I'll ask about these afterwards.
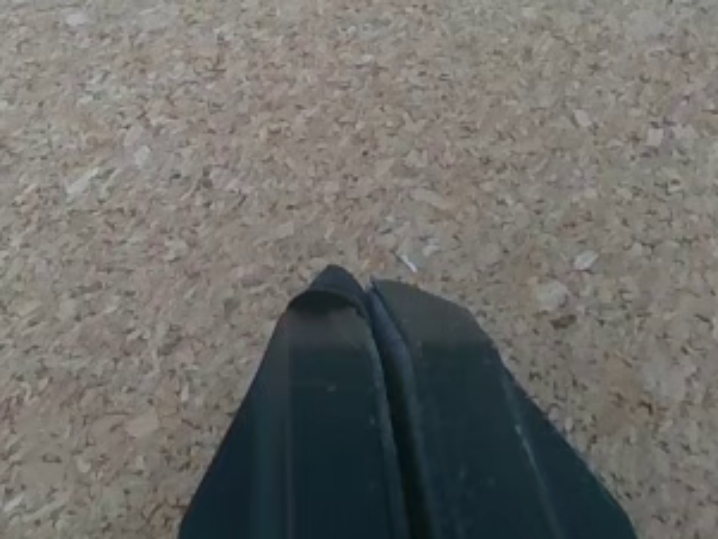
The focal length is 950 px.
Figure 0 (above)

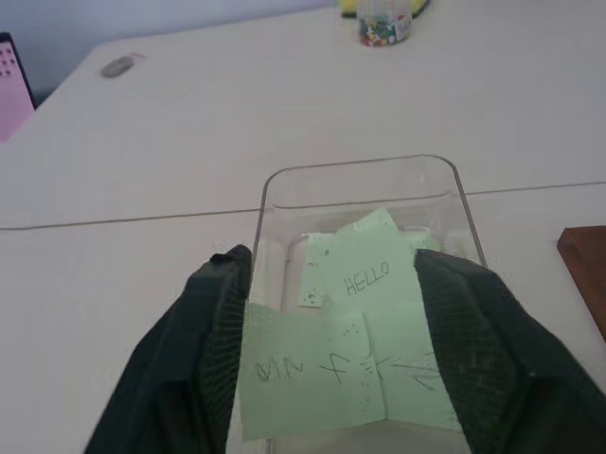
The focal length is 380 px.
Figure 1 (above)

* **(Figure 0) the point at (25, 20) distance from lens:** 5.7in
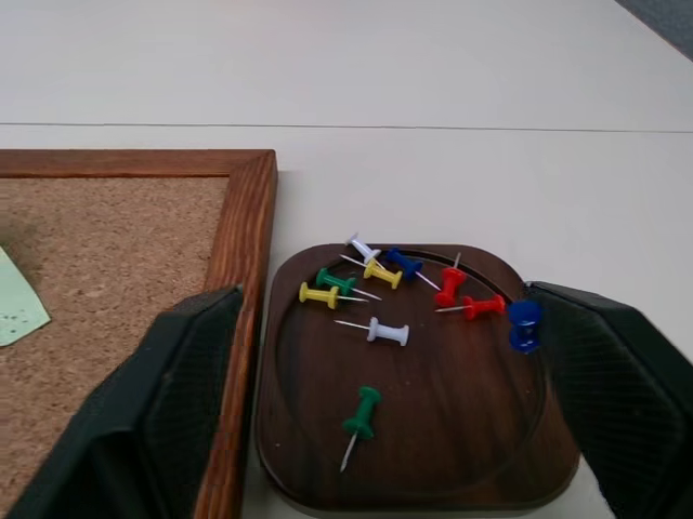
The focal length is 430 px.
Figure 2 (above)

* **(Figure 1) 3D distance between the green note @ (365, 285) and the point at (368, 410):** 2.4in
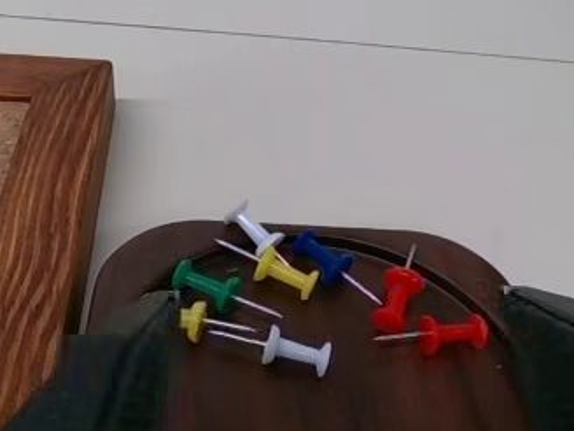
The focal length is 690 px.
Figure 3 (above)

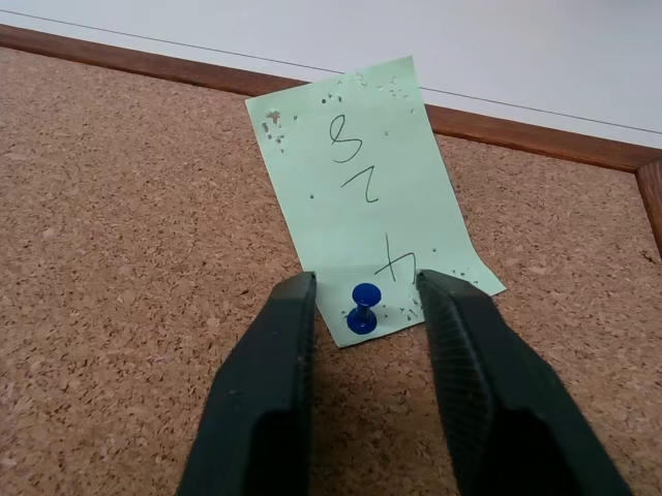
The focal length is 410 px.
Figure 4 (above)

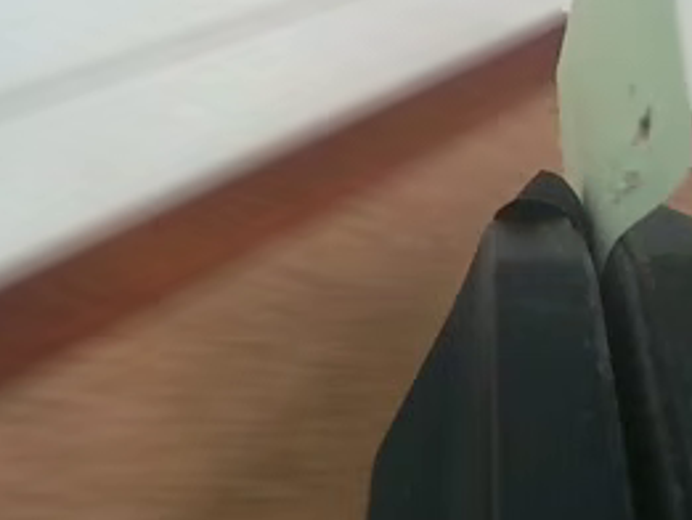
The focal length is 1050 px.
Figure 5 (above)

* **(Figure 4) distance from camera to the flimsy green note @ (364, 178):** 4.8in
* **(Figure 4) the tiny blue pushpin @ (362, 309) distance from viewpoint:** 4.0in
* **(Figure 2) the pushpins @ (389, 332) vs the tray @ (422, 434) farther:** the pushpins
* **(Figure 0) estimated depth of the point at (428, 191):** 4.8in
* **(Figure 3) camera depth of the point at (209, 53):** 9.1in
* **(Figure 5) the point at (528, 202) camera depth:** 3.3in
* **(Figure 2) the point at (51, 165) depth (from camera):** 7.5in
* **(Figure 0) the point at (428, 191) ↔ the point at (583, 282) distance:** 0.9in
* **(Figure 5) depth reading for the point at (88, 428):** 6.7in
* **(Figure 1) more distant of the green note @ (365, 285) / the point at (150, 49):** the point at (150, 49)
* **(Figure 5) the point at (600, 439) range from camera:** 2.5in
